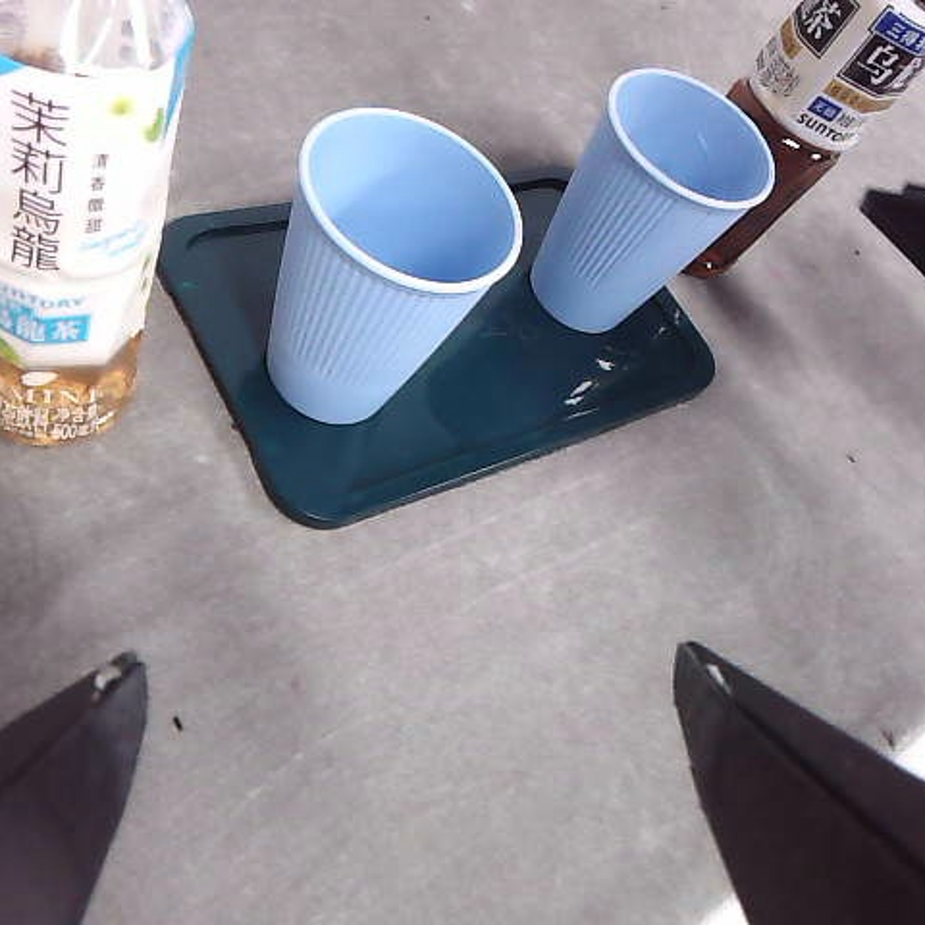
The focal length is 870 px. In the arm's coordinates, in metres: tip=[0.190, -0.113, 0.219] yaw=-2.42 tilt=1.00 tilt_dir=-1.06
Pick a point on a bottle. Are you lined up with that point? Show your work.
Bottle: pixel (49, 95)
Going straight down, the gripper lands at: (228, 900)
Error right in the image ≈ -0.080 m
Error up in the image ≈ 0.139 m
Image right, in the arm's axes = (cos(yaw), sin(yaw)) = (cos(-2.42), sin(-2.42)) = (-0.751, -0.661)
Image up, in the arm's axes = (-sin(yaw), cos(yaw)) = (0.661, -0.751)
Move = error right × image right + error up × image up = -0.080 × (-0.751, -0.661) + 0.139 × (0.661, -0.751) = (0.152, -0.052) m
Target = tip + move = (0.190, -0.113) + (0.152, -0.052) = (0.342, -0.165) m
Length of the move = √(0.152² + (-0.052)²) = 0.161 m
Lined up (within 0.02 m)? 0.161 ≥ 0.02, so no
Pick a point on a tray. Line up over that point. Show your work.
Tray: pixel (517, 386)
Going straight down, the gripper lands at: (228, 900)
Error right in the image ≈ 0.113 m
Error up in the image ≈ 0.231 m
Image right, in the arm's axes = (cos(yaw), sin(yaw)) = (cos(-2.42), sin(-2.42)) = (-0.751, -0.661)
Image up, in the arm's axes = (-sin(yaw), cos(yaw)) = (0.661, -0.751)
Move = error right × image right + error up × image up = 0.113 × (-0.751, -0.661) + 0.231 × (0.661, -0.751) = (0.068, -0.248) m
Target = tip + move = (0.190, -0.113) + (0.068, -0.248) = (0.258, -0.361) m
Length of the move = √(0.068² + (-0.248)²) = 0.257 m
Lined up before the move (within 0.02 m)? 0.257 ≥ 0.02, so no
